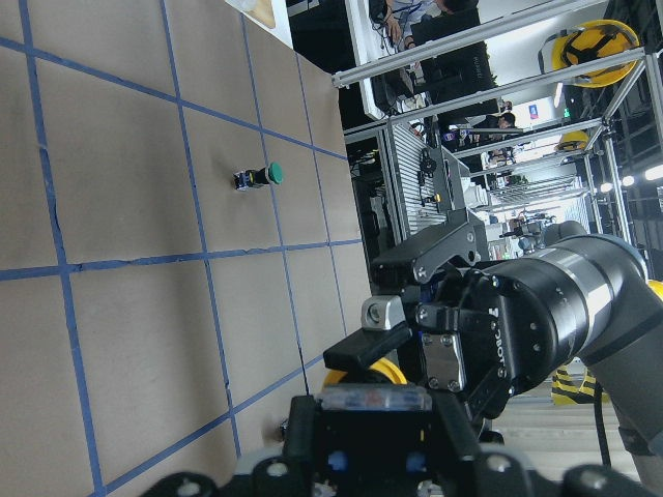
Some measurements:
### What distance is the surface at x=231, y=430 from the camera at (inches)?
28.3 inches

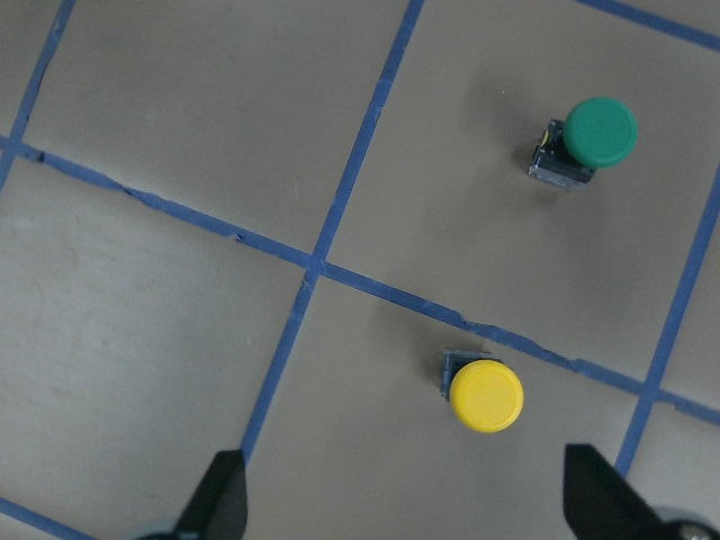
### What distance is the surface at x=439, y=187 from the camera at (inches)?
14.2 inches

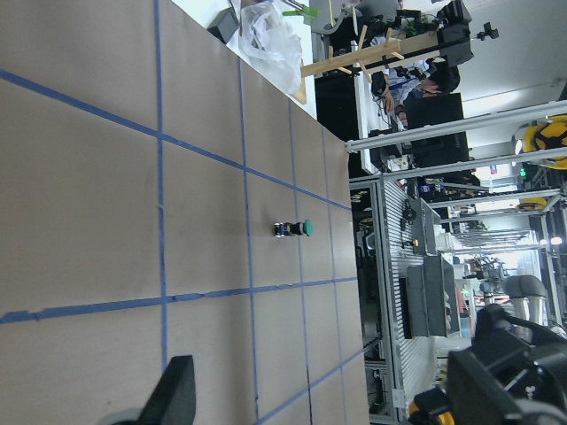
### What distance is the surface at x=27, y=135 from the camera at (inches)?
17.0 inches

